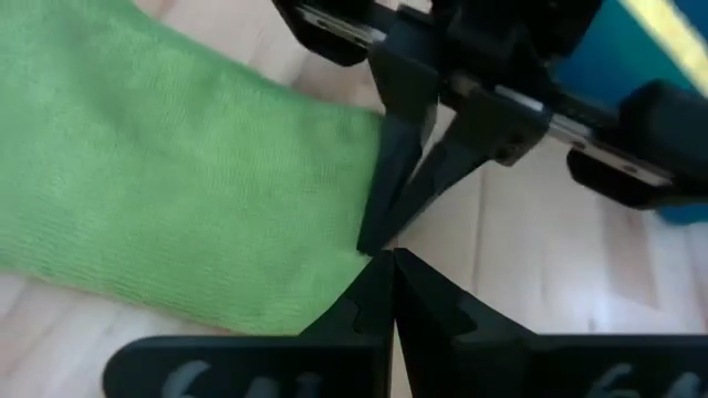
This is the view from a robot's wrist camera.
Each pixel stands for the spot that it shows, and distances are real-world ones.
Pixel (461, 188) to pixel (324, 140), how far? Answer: Straight line: 3.4 inches.
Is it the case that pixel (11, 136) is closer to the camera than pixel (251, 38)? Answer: yes
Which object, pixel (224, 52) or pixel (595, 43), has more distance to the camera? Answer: My answer is pixel (595, 43).
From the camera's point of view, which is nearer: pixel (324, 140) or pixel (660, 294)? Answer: Pixel (324, 140), by the look of it.
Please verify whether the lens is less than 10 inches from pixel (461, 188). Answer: yes
